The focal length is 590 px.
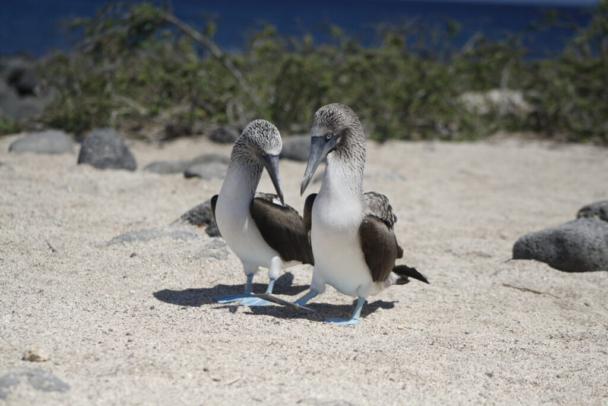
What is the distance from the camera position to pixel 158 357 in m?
3.01

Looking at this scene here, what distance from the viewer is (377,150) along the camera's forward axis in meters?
10.6

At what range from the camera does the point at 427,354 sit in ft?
11.4

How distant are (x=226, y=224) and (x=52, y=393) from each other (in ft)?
5.52

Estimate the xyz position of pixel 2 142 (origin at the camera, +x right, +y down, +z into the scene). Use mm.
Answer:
(-5122, -1029, 10102)

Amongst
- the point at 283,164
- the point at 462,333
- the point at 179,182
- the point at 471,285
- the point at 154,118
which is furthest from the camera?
the point at 154,118

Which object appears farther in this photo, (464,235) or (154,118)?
(154,118)

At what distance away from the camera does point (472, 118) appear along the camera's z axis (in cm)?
1223

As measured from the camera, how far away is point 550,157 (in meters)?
10.5

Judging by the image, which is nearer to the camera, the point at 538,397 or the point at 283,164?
the point at 538,397

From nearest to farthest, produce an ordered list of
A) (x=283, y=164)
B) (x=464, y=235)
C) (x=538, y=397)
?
(x=538, y=397), (x=464, y=235), (x=283, y=164)

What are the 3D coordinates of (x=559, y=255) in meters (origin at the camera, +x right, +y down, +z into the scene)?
(2.22, 0.45, 5.17)

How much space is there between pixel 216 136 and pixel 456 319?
275 inches

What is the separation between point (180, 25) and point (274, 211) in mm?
7869

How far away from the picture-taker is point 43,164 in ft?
27.1

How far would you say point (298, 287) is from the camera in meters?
4.66

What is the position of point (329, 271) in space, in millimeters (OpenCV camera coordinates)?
(159, 434, 3744)

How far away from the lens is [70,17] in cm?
1077

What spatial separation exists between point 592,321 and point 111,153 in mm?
6384

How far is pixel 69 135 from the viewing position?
10727 millimetres

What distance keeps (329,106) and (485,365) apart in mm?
1787

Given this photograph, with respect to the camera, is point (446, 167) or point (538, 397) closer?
point (538, 397)

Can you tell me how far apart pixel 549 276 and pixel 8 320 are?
13.5 ft
